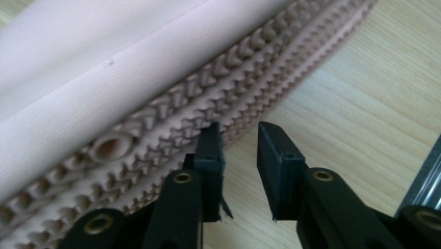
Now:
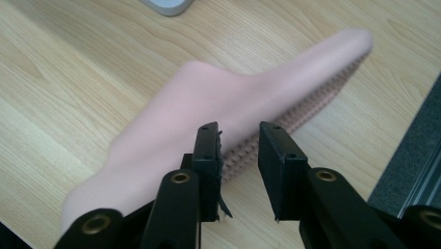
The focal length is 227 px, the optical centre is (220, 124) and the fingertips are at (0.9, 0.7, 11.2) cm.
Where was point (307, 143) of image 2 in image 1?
[321, 100]
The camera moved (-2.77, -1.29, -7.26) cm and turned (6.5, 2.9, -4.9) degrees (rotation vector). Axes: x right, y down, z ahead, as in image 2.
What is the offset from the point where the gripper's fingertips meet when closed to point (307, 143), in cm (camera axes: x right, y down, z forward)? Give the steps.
In image 1: (321, 100)
Lens distortion: small
Without the rotation = (321, 100) rotated by (-6.5, -2.9, 4.9) degrees = (308, 134)
Disparity in y = 134 - 143 = -9 px, too small to triangulate
Depth ≈ 22.9 cm
Right of the camera = (x - centre x) · depth / focal length = (307 - 220) · 22.9 / 227 = 8.8 cm
Down from the camera = (y - centre y) · depth / focal length = (143 - 124) · 22.9 / 227 = 1.9 cm
From the fingertips = (right, down, depth) - fingertips = (8.8, 1.9, 22.9) - (0.9, 0.7, 11.2) = (7.9, 1.2, 11.7) cm
Is that point where the fingertips would close? no
